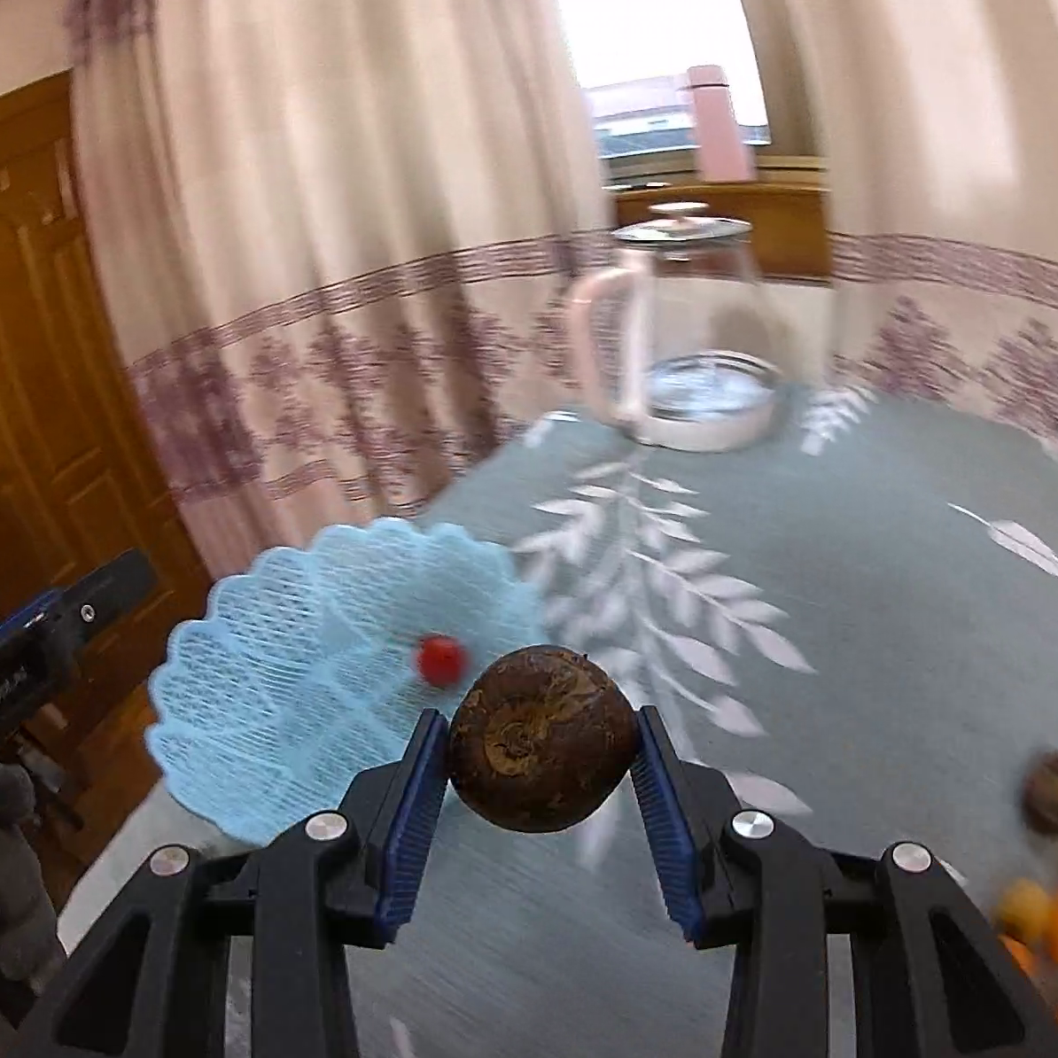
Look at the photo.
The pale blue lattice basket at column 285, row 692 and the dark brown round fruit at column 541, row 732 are 25.0 cm apart.
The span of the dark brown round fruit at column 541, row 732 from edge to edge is 3.7 cm.
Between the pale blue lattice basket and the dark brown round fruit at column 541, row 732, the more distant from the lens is the pale blue lattice basket.
